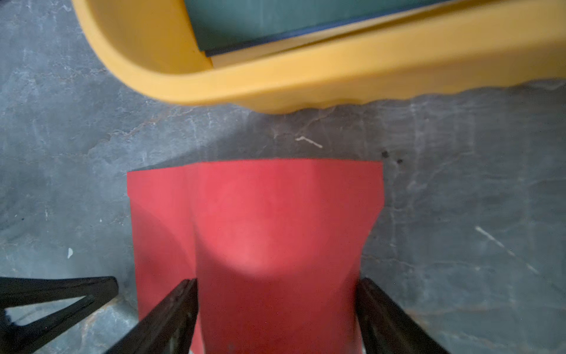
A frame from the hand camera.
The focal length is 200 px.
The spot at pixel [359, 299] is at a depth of 8.8 cm.
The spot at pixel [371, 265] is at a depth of 9.5 cm.
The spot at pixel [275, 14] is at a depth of 8.5 cm.
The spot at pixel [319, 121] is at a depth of 10.0 cm.
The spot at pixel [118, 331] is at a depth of 16.2 cm.
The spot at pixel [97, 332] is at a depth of 17.1 cm.
